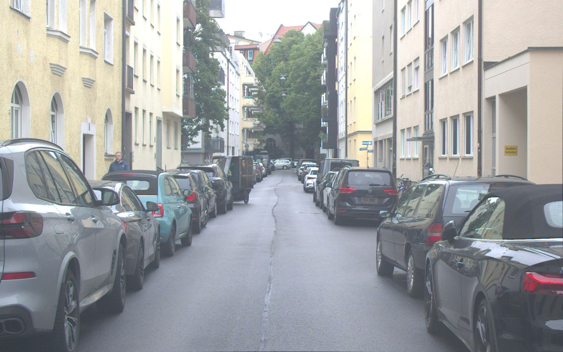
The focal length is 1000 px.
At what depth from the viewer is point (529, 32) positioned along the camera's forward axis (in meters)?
27.2

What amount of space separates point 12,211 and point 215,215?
19066 millimetres

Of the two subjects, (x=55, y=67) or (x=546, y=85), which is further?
(x=55, y=67)

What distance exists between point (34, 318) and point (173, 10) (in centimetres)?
4557

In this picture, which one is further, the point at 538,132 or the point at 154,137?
the point at 154,137

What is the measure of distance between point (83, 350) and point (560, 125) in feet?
54.2

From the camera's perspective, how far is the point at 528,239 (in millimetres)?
6627

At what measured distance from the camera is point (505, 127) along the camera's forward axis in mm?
25759

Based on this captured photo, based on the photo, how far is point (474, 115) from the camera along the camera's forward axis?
100 feet

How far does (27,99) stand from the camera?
24.0 m

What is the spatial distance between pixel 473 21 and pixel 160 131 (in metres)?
20.8

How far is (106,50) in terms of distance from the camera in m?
32.1

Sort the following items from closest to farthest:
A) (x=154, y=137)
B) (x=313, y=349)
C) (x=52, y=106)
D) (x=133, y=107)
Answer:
(x=313, y=349) < (x=52, y=106) < (x=133, y=107) < (x=154, y=137)

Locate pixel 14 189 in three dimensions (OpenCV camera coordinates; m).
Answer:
(-1.86, 0.12, 7.06)

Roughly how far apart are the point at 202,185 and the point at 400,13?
2965 centimetres

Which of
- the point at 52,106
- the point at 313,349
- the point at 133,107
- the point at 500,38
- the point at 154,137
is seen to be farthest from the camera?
the point at 154,137

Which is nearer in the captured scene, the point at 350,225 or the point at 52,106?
the point at 52,106

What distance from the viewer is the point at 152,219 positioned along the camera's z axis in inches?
546

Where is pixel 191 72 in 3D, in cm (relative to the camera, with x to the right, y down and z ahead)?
(-500, -560, 5688)

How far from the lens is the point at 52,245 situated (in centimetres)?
724

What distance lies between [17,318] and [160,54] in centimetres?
4013

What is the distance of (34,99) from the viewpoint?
24.1 metres

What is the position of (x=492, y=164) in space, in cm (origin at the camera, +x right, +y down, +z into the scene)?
(579, -23, 2735)
